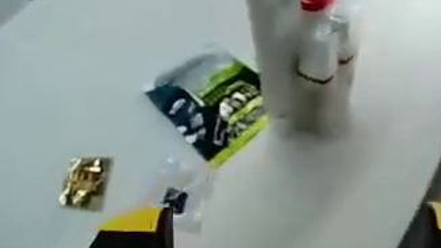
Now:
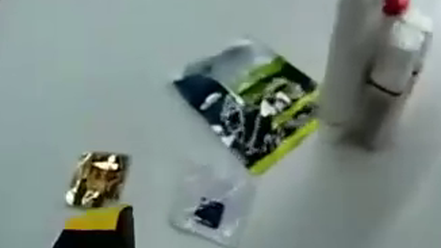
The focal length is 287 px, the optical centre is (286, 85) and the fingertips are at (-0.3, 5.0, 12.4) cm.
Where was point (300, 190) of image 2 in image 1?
[254, 177]
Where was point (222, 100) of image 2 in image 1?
[187, 104]
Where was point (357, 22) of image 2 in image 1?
[270, 20]
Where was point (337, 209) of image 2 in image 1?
[288, 192]
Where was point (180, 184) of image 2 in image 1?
[152, 180]
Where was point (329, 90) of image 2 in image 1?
[266, 84]
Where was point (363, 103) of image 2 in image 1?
[299, 94]
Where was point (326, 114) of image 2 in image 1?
[270, 107]
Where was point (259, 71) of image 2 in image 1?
[219, 76]
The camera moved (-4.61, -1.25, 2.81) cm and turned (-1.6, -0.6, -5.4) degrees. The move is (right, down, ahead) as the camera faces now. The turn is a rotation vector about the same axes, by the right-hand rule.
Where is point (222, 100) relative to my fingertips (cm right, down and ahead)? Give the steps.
Same point in image 1: (187, 104)
Lens distortion: too large to triangulate
Depth by eye ≈ 28.9 cm
Right of the camera ≈ -6.6 cm
Down from the camera ≈ 1.5 cm
Offset = (right, down, depth) - fingertips = (-6.6, 1.5, 28.9) - (-0.3, 5.0, 12.4) = (-6.3, -3.5, 16.5) cm
If I closed now, would that point be between the fingertips? no
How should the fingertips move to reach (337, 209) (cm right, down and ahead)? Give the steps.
Same point in image 1: (288, 192)
Lens distortion: too large to triangulate
Depth by eye ≈ 21.6 cm
Right of the camera ≈ 4.1 cm
Down from the camera ≈ 10.1 cm
Offset = (right, down, depth) - fingertips = (4.1, 10.1, 21.6) - (-0.3, 5.0, 12.4) = (4.4, 5.1, 9.2) cm
If I closed now, would that point be between the fingertips? no
